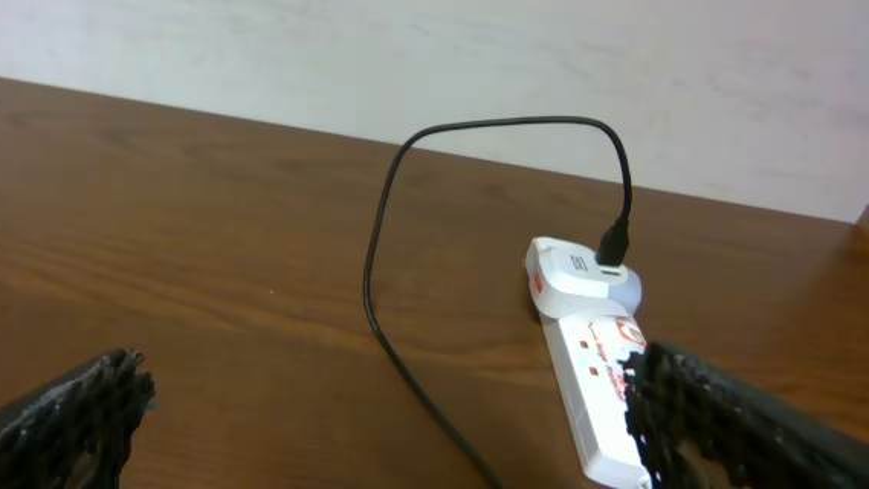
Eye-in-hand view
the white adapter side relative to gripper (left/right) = right
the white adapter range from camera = 328 mm
